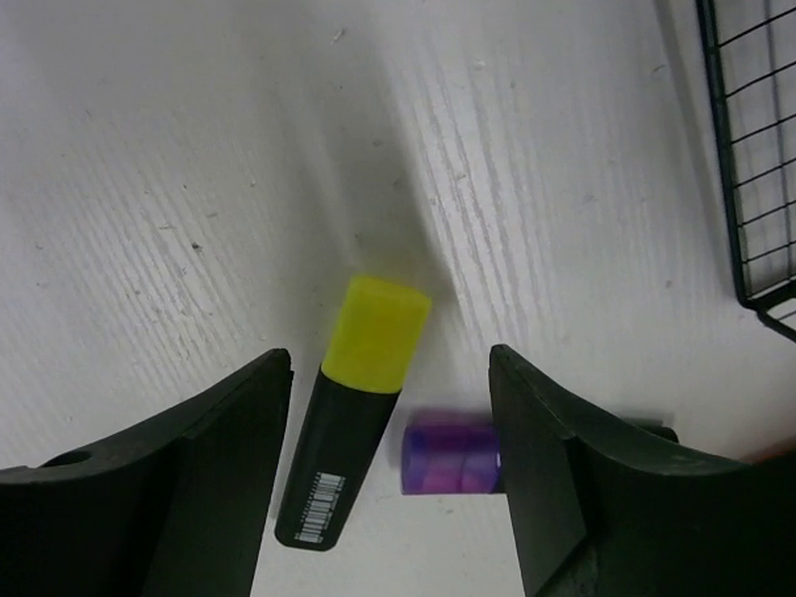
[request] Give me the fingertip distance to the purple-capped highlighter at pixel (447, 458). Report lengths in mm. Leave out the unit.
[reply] 50
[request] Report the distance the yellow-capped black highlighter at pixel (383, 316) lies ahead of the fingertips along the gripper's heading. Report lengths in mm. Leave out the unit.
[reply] 12
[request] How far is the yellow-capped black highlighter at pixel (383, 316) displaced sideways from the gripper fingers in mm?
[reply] 2 left
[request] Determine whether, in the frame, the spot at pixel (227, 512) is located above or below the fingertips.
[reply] below
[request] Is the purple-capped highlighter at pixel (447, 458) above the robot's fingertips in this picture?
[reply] no
